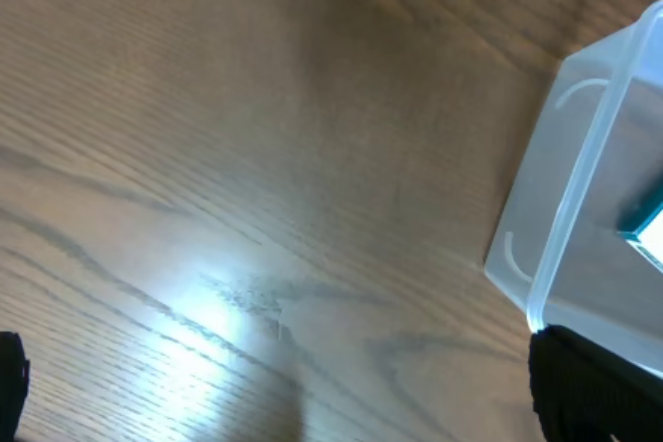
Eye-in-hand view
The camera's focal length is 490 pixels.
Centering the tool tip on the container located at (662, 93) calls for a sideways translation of 249 mm right.
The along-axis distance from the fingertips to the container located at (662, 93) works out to 251 mm.
